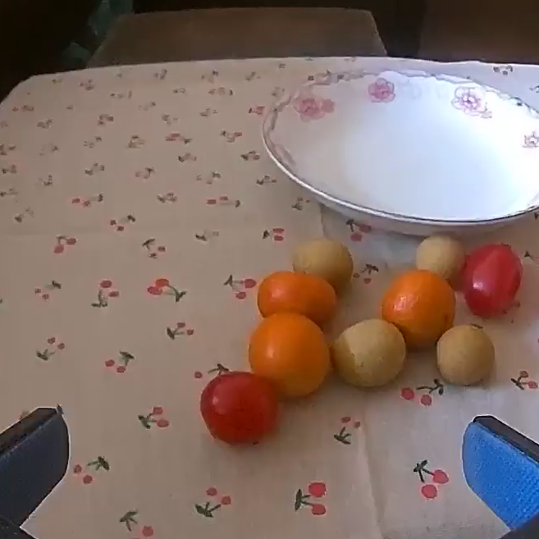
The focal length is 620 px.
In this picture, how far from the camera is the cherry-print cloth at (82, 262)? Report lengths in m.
0.313 metres
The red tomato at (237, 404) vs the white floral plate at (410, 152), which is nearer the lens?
the red tomato
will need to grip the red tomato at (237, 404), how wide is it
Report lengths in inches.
1.2 inches
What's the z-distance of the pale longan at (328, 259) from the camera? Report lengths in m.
0.287 metres
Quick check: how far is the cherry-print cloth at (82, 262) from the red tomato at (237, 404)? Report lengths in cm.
13.5 centimetres
